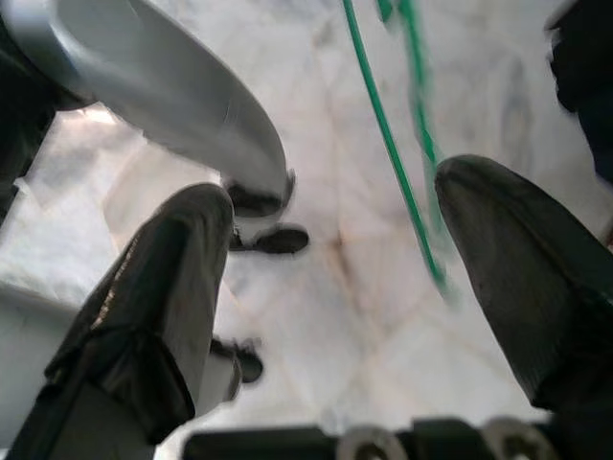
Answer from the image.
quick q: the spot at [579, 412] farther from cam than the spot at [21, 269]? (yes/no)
No.
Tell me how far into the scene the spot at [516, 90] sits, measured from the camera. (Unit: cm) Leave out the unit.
96.4
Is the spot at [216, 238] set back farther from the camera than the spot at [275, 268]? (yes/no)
No.
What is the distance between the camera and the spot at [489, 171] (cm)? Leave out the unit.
8.5
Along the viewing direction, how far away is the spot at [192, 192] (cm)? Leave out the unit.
9.2
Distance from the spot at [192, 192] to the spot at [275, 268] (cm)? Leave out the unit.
75.2
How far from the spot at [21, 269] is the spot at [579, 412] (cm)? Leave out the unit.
106.2
